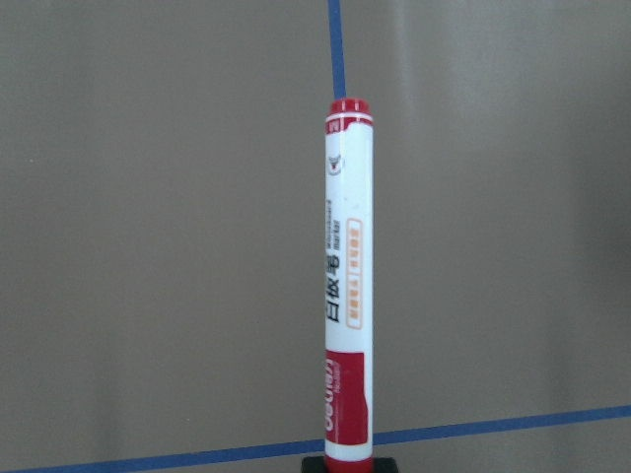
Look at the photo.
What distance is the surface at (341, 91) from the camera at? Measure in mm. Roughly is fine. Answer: 382 mm
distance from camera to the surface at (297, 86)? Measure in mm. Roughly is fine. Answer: 378 mm
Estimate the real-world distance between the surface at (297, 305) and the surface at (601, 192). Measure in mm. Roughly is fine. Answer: 288 mm
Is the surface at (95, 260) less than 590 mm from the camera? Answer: Yes
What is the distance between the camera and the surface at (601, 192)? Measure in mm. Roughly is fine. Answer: 406 mm
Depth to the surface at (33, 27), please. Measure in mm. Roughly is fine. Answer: 357 mm
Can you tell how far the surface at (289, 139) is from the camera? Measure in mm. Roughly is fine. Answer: 376 mm
